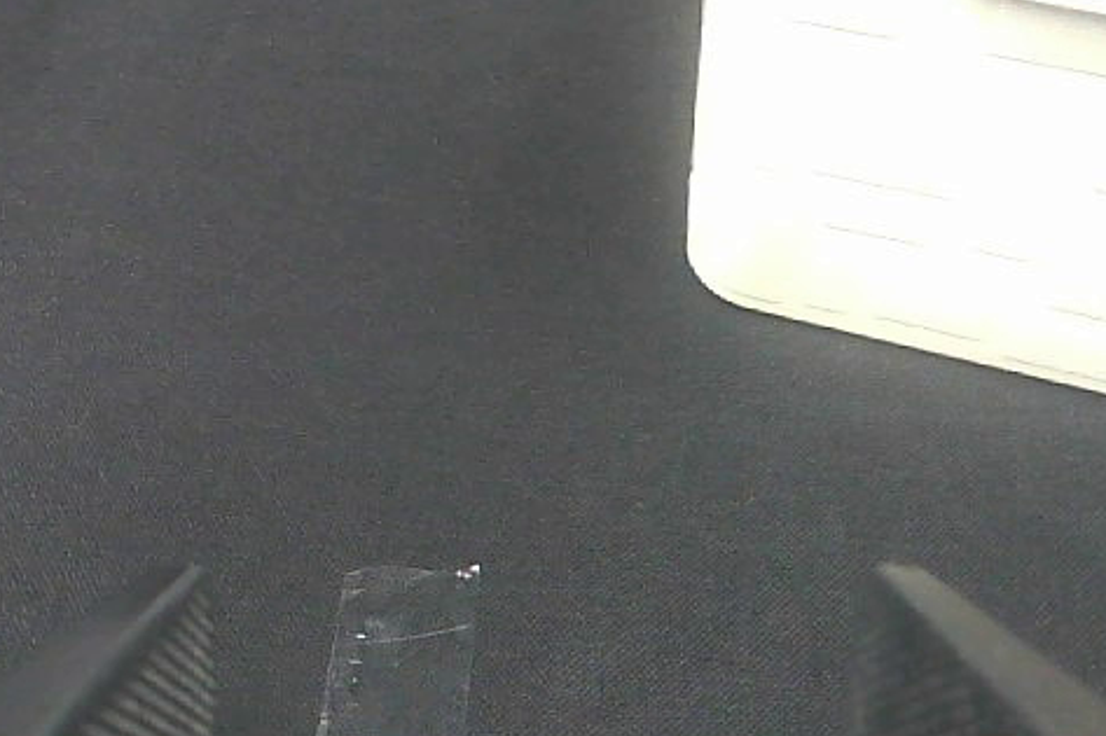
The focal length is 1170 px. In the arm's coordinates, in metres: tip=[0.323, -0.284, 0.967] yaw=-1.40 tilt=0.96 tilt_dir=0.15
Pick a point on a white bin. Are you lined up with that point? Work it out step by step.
White bin: pixel (999, 153)
Spot straight below the gripper: below the image
Error right in the image ~ 0.148 m
Error up in the image ~ 0.202 m
Image right, in the arm's axes = (cos(yaw), sin(yaw)) = (cos(-1.40), sin(-1.40)) = (0.170, -0.985)
Image up, in the arm's axes = (-sin(yaw), cos(yaw)) = (0.985, 0.170)
Move = error right * image right + error up * image up = 0.148 * (0.170, -0.985) + 0.202 * (0.985, 0.170) = (0.224, -0.111) m
New position = tip + move = (0.323, -0.284) + (0.224, -0.111) = (0.547, -0.395) m
Distance to move = sqrt(0.224**2 + (-0.111)**2) = 0.250 m
Lined up (within 0.02 m)? 0.250 >= 0.02, so no
